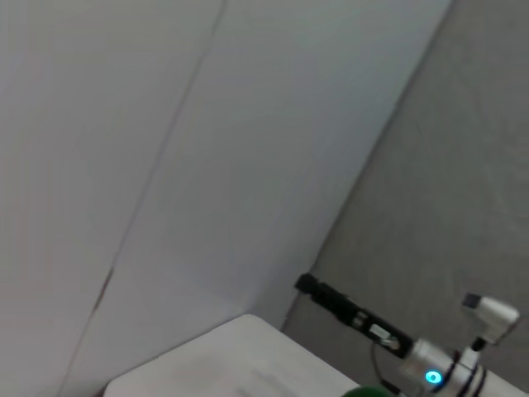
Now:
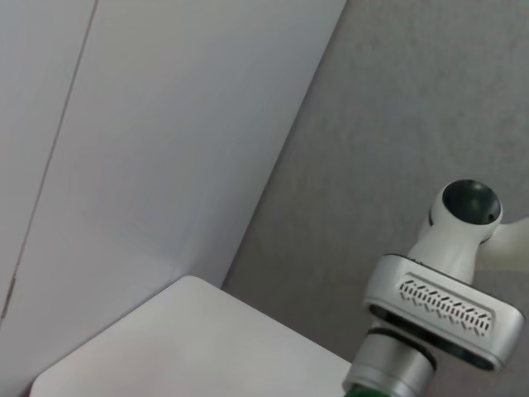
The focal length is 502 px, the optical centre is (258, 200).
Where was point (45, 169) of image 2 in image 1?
[147, 179]
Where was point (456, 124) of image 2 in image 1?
[519, 184]
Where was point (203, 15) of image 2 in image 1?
[284, 63]
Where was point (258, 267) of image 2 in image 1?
[313, 319]
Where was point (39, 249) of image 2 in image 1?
[132, 252]
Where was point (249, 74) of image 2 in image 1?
[317, 122]
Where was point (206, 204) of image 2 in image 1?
[269, 243]
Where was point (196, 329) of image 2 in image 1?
[254, 362]
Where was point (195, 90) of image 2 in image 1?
[271, 130]
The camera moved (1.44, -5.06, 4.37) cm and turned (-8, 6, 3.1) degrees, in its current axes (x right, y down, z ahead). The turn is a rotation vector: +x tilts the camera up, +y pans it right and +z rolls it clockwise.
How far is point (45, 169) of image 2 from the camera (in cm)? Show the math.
Match in image 1: (147, 179)
Lens distortion: small
With the camera's turn undone = (147, 179) rotated by (8, -6, -3.1) degrees = (85, 114)
Parallax in y = 114 - 169 = -55 px
Pixels from centre = 114 - 200 = -86 px
Depth = (focal length × move down - pixels from centre × move ahead) / parallax = (502 × (-5.06) - (-86) × 4.37) / (-55) = (-2540.12 - (-375.82)) / (-55) = -2164.3 / (-55) = 39.4 cm
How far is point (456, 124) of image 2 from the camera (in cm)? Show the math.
Match in image 1: (519, 184)
Lens distortion: small
With the camera's turn undone = (519, 184) rotated by (8, -6, -3.1) degrees = (456, 103)
Parallax in y = 103 - 124 = -21 px
Pixels from centre = 103 - 200 = -97 px
Depth = (focal length × move down - pixels from centre × move ahead) / parallax = (502 × (-5.06) - (-97) × 4.37) / (-21) = (-2540.12 - (-423.89)) / (-21) = -2116.23 / (-21) = 100.8 cm
